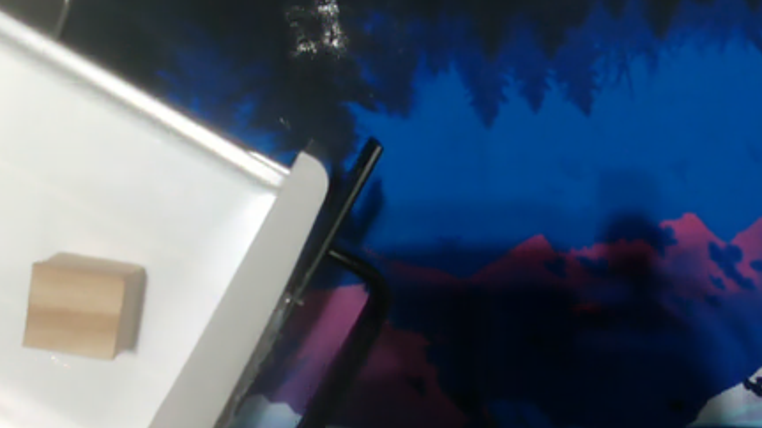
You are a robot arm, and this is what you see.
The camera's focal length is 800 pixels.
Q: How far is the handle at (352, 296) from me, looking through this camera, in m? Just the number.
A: 0.41
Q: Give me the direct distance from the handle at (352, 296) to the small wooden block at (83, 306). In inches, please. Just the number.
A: 6
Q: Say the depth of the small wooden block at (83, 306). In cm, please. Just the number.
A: 27
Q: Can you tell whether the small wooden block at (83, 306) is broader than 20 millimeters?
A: yes
